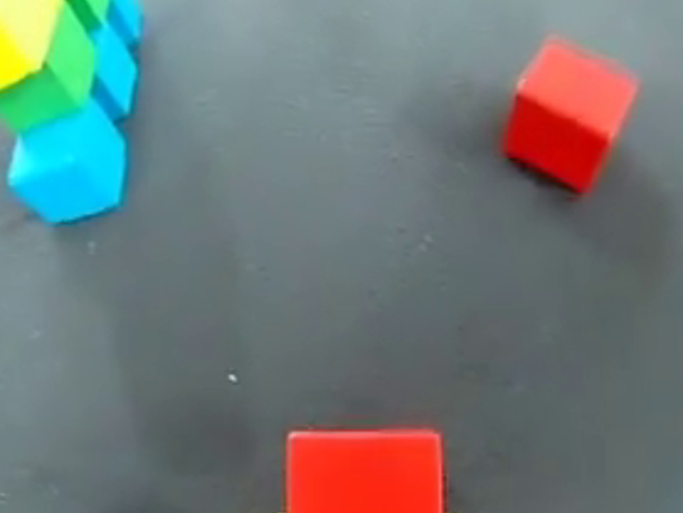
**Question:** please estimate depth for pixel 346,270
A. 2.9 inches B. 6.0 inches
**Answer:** B

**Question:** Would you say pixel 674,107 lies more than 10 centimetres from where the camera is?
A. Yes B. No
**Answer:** A

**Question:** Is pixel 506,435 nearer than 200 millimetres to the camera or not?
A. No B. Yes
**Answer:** B

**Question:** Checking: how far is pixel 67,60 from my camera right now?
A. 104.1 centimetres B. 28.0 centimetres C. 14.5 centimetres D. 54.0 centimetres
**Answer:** C

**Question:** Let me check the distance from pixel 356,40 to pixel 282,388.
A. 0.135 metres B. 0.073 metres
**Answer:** A

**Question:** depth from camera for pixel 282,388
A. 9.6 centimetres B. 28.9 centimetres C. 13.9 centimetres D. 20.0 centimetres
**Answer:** C

